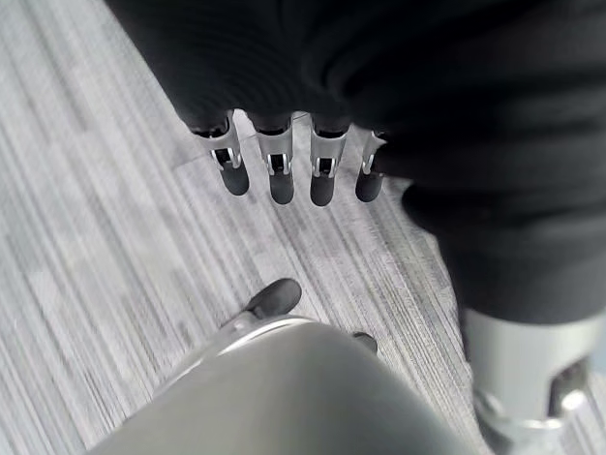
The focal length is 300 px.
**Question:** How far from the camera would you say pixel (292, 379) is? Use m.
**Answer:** 0.127 m

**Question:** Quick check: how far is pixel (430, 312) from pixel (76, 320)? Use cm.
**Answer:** 65.0 cm

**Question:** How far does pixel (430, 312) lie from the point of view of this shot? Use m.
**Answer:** 0.601 m

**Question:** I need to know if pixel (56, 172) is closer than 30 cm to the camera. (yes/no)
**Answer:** No

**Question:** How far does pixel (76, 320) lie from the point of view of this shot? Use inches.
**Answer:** 20.5 in

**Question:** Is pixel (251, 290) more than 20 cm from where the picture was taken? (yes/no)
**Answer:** Yes

